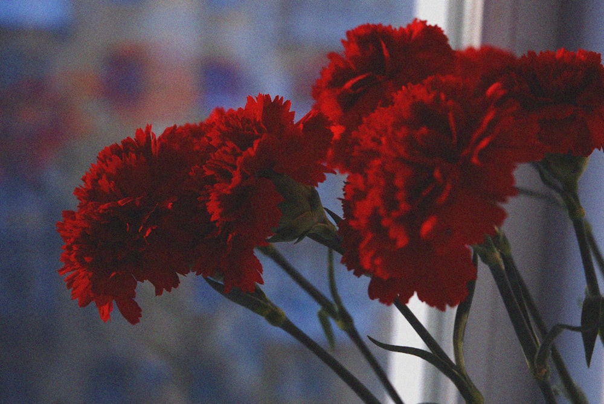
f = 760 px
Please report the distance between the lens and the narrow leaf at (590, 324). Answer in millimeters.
272 millimeters
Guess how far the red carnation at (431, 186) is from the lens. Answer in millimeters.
216 millimeters
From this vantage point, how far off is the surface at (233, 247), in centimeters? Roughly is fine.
25 centimeters
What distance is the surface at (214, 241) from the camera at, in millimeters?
248 millimeters
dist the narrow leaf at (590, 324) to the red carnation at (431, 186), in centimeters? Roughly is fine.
10 centimeters
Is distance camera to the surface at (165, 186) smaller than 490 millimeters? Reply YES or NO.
YES
